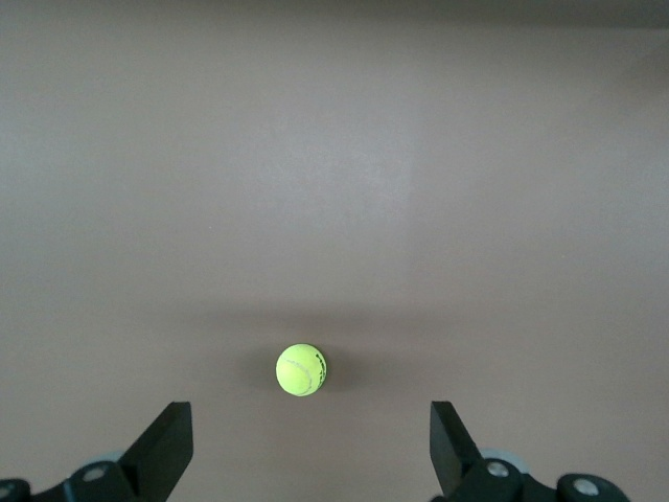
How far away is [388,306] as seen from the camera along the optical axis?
0.557 m

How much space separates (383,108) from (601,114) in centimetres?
28.9

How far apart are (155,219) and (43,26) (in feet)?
0.941

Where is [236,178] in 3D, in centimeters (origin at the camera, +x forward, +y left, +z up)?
(54.6, 13.6, 10.4)

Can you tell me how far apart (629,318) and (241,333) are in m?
0.536

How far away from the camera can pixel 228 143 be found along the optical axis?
21.33 inches

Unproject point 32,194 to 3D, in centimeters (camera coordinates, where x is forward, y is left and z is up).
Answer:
(55.0, 41.8, 8.4)

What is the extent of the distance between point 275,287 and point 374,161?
0.217 m

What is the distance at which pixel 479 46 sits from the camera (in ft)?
1.724

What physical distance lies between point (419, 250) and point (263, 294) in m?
0.222

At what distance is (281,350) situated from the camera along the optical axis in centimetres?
56.5

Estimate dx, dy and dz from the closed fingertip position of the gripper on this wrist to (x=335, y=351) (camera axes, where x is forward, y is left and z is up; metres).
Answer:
(0.400, -0.007, -0.072)

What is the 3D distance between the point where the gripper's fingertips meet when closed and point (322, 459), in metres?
0.482

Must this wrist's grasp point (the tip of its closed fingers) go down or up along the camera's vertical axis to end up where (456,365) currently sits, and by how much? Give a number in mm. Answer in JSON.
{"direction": "down", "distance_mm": 90}

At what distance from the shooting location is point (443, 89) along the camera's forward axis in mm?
531

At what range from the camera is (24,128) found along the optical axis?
54.0cm

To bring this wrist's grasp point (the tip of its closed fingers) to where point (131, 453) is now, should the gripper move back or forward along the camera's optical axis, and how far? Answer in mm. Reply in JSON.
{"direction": "back", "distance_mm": 47}

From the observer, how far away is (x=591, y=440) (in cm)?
58.1

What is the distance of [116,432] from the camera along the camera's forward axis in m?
0.652

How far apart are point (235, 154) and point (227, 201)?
0.210 feet

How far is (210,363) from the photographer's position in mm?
569

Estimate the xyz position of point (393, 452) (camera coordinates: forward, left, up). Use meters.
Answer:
(0.576, -0.080, -0.281)
